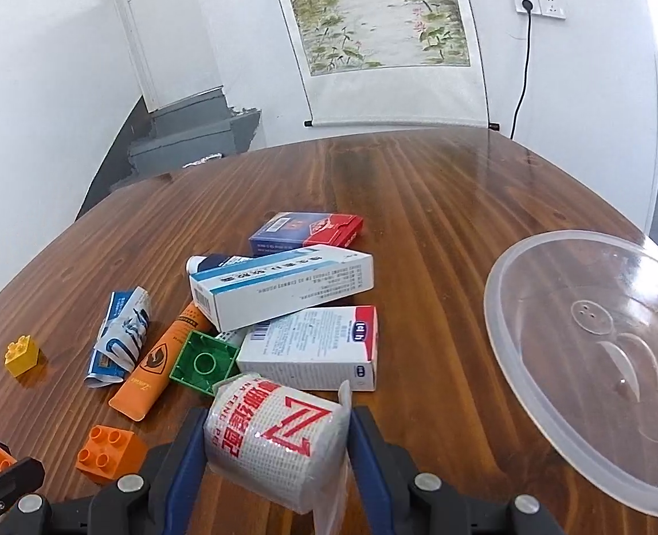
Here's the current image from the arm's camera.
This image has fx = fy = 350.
By my estimate, pixel [279, 481] is 8.6 centimeters from the camera.
The distance between the lens and pixel [454, 197] is 39.1 centimeters.
The straight-line distance between pixel [279, 481] and pixel [0, 475] is 14.2 centimeters.
Pixel [392, 258] appears at a camera distance of 29.6 centimeters.
Pixel [157, 481] lies at a distance from pixel [129, 92] of about 235.2 centimeters.
Relative to the camera, pixel [157, 481] sits at a depth of 6.3 centimeters.
From the viewpoint of this photo, pixel [129, 92] is 174.4 centimeters away.
